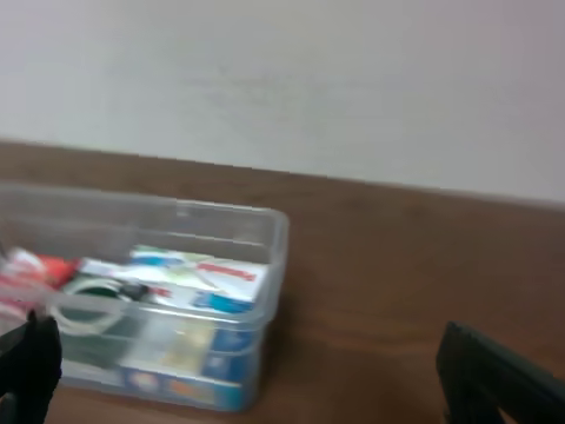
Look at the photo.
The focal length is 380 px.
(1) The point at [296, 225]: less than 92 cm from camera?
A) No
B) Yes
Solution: B
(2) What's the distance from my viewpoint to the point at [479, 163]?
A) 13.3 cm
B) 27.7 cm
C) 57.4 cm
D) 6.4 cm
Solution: C
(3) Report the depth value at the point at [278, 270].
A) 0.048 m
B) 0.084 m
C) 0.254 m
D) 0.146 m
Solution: C
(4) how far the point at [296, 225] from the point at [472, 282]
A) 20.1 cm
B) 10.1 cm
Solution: A
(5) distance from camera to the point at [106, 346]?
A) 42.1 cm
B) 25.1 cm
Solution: B
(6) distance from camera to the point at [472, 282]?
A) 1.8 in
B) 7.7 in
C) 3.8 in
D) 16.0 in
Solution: D
